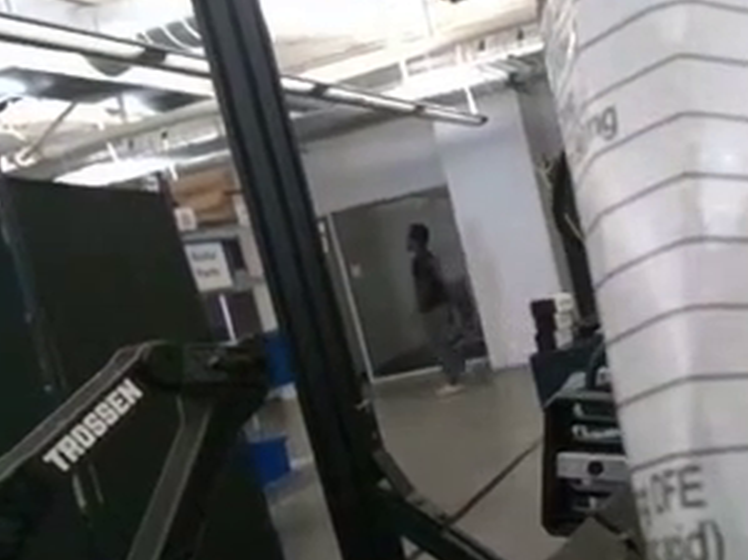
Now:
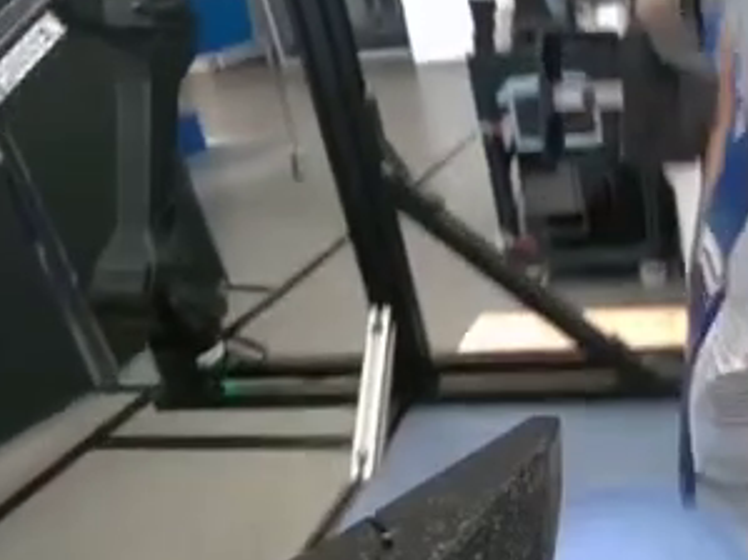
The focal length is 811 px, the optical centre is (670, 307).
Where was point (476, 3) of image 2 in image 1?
[538, 306]
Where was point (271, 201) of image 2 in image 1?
hidden
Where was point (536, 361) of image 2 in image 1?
out of view
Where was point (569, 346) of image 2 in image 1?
out of view
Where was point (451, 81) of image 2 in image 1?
[523, 384]
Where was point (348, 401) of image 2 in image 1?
out of view
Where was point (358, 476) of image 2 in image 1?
out of view
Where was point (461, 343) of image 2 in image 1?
out of view
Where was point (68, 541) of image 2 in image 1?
out of view
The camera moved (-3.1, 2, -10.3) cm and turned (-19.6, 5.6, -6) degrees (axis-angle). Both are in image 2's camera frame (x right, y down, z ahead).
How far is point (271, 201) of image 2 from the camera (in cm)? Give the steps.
In image 1: hidden, so can't triangulate
Depth by eye ≈ 396.6 cm
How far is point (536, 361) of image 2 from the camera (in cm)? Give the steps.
In image 1: out of view, so can't triangulate
Depth by eye ≈ 79.2 cm
